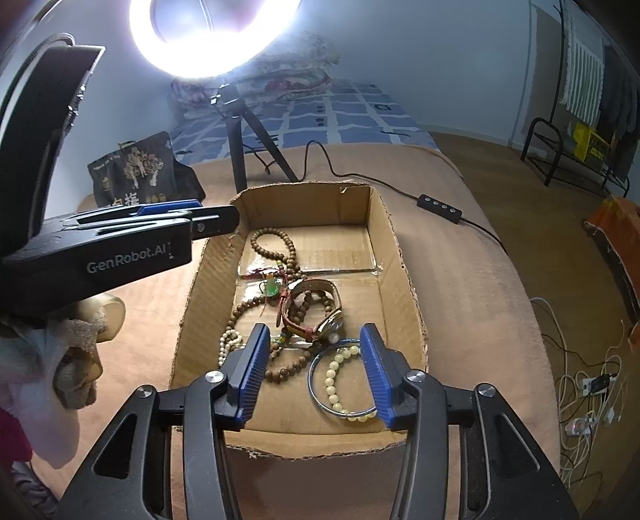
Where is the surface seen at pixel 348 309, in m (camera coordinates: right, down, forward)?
(0.032, 0.042, 0.236)

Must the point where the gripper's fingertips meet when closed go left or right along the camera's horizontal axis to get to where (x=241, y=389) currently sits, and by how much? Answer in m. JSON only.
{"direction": "left", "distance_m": 0.025}

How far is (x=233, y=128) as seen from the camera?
0.925 ft

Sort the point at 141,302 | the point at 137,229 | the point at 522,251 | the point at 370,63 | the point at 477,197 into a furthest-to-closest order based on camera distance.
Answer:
1. the point at 370,63
2. the point at 477,197
3. the point at 522,251
4. the point at 141,302
5. the point at 137,229

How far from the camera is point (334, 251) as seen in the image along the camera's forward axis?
281 millimetres

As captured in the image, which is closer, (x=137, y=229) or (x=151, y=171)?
(x=137, y=229)

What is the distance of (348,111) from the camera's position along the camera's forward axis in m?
0.71

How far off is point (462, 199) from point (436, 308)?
230 mm

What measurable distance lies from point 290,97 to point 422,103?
93.3 centimetres

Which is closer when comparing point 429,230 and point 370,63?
point 429,230

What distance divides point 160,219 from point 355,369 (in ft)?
0.59

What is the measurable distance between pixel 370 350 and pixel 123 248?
0.10 metres

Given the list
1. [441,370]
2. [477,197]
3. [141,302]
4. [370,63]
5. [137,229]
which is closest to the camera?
[137,229]

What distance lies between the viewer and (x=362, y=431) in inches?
6.33

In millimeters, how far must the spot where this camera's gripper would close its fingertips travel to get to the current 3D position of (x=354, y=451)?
74

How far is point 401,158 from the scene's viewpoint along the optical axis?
0.44 meters

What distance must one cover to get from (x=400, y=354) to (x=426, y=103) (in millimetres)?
1716

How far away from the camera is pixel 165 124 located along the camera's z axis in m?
0.83

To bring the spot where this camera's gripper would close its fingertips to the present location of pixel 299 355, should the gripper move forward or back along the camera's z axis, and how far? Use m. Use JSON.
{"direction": "forward", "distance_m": 0.078}

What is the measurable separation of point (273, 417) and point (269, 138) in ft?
1.15

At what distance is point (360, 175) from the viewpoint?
397mm

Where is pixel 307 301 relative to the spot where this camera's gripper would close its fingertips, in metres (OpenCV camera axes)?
(-0.009, -0.001, 0.113)

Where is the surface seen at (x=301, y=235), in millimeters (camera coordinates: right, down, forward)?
(-17, -38, 304)

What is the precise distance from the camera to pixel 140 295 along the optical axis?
27.2 cm

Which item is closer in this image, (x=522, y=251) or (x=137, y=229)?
(x=137, y=229)

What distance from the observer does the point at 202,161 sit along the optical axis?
0.53m

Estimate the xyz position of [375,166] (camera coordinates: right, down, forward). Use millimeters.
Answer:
(111, -183, 417)
